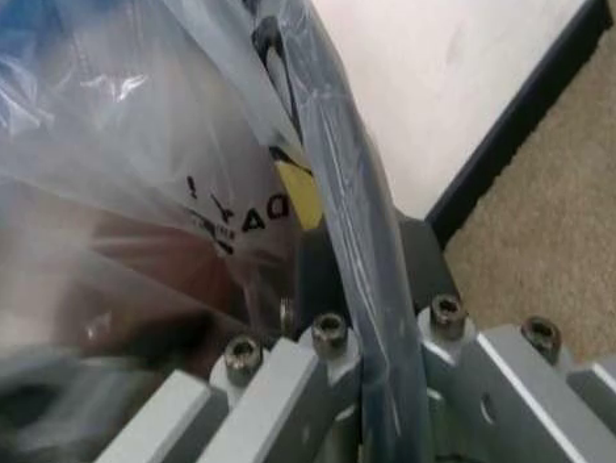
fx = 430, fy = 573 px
### What's the depth to pixel column 461, row 365?
A: 3.9 centimetres
B: 18.4 centimetres
C: 8.5 centimetres
C

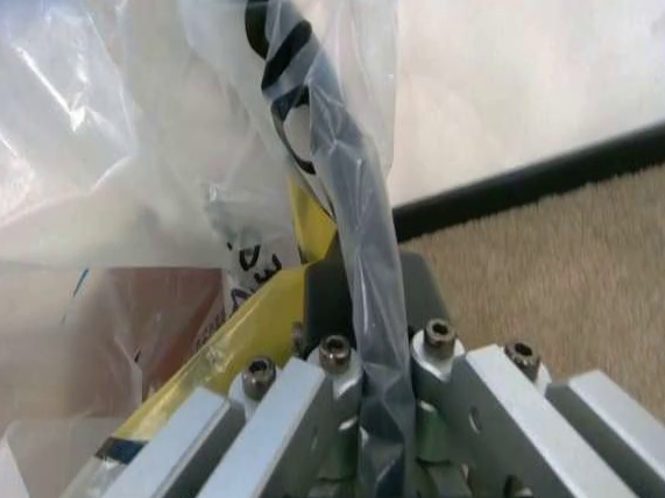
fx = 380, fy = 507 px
### What's the depth to pixel column 613, row 51?
A: 82.0 centimetres
B: 41.9 centimetres
C: 21.4 centimetres
B

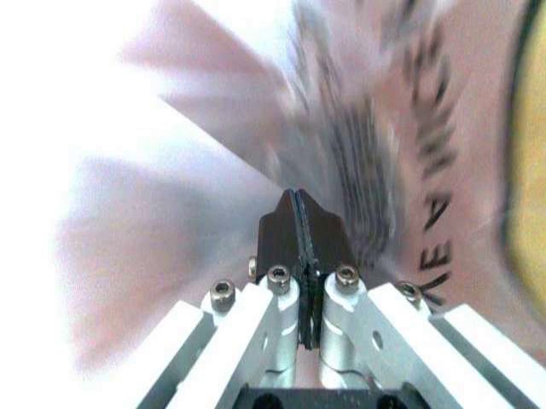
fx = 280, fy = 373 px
### What's the depth to pixel column 293, row 210?
A: 2.6 centimetres
B: 26.5 centimetres
C: 12.3 centimetres
D: 5.7 centimetres
C

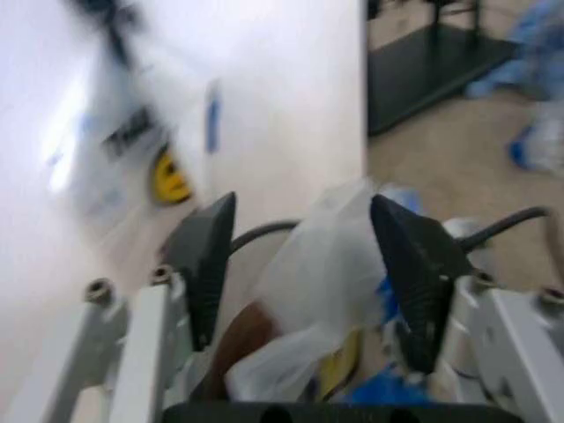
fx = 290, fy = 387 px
### What's the depth to pixel column 205, row 63?
A: 42.7 centimetres
B: 110.0 centimetres
C: 68.5 centimetres
A

